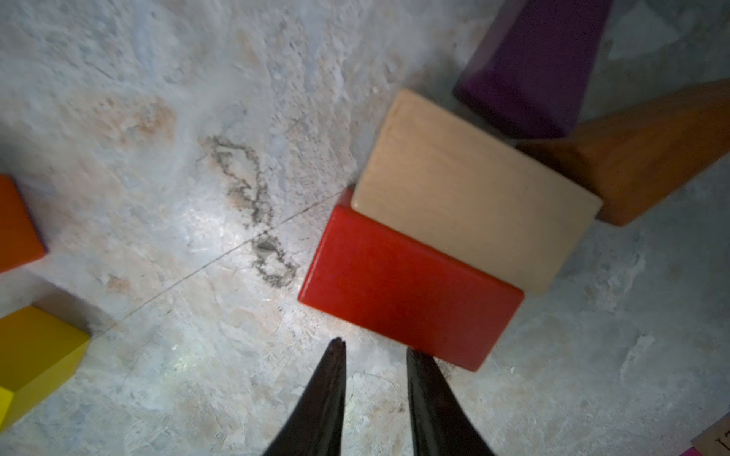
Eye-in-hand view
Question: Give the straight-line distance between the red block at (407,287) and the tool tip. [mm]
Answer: approx. 38 millimetres

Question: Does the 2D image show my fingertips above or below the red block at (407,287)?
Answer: below

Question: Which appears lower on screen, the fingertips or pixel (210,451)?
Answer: pixel (210,451)

